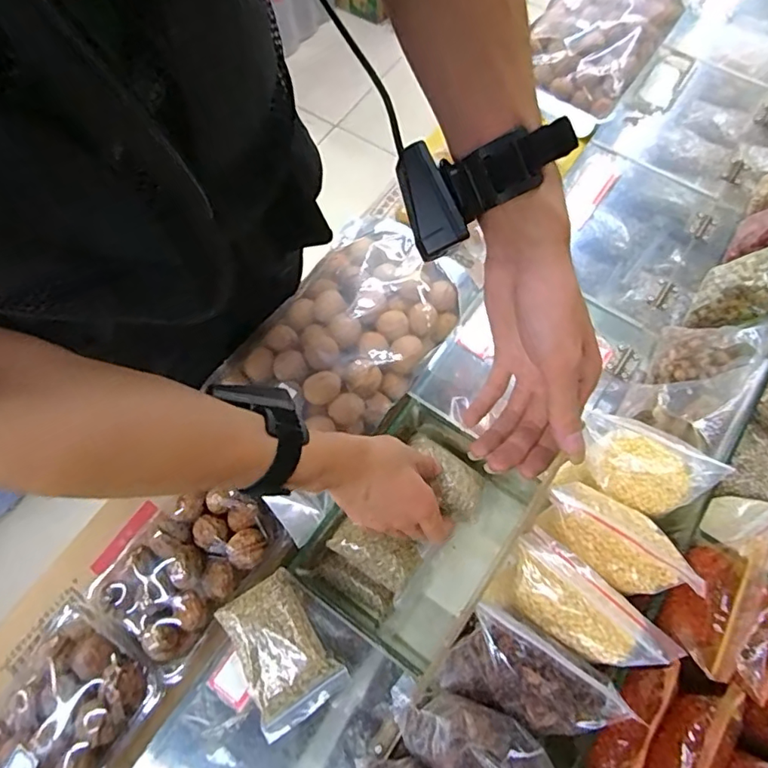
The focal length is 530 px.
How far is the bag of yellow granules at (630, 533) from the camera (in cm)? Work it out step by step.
Edges: (566, 484), (702, 596)
Actual size ≈ 12.5 cm
Size in the image = sqrt((702 - 566)^2 + (596 - 484)^2) = 176 px
Depth = focal length * actual size / size in the image = 530 * 12.5 / 176 = 37.6 cm
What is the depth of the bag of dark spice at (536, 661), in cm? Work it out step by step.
Edges: (477, 624), (635, 719)
Actual size ≈ 12.6 cm
Size in the image = sqrt((635 - 477)^2 + (719 - 624)^2) = 184 px
Depth = focal length * actual size / size in the image = 530 * 12.6 / 184 = 36.3 cm
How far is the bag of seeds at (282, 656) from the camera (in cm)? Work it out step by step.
Edges: (238, 596), (310, 715)
Actual size ≈ 11.6 cm
Size in the image = sqrt((310 - 238)^2 + (715 - 596)^2) = 139 px
Depth = focal length * actual size / size in the image = 530 * 11.6 / 139 = 44.2 cm
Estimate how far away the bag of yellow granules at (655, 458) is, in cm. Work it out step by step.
Edges: (586, 415), (720, 482)
Actual size ≈ 11.8 cm
Size in the image = sqrt((720 - 586)^2 + (482 - 415)^2) = 150 px
Depth = focal length * actual size / size in the image = 530 * 11.8 / 150 = 41.7 cm
